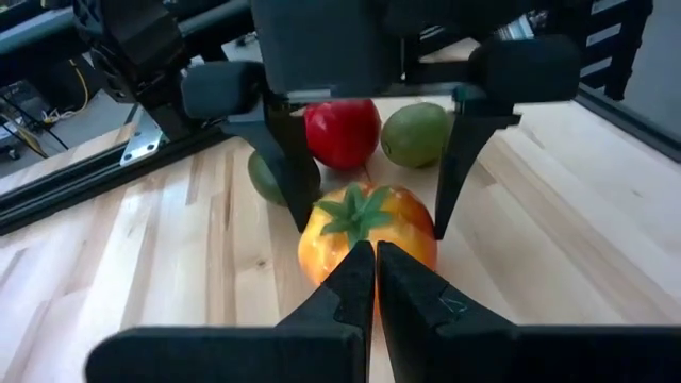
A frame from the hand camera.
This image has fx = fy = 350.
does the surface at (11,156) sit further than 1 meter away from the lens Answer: yes
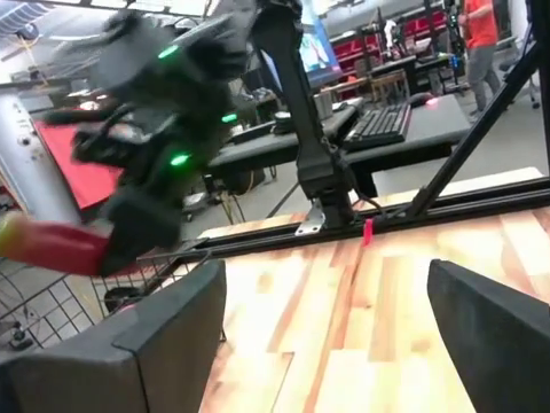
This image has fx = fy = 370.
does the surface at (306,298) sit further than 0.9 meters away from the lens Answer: no
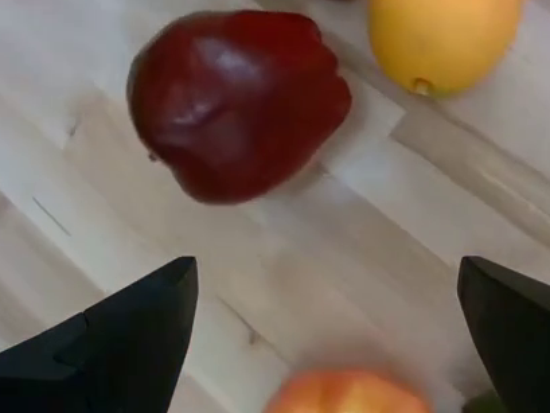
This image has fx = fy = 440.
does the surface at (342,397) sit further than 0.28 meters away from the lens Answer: no
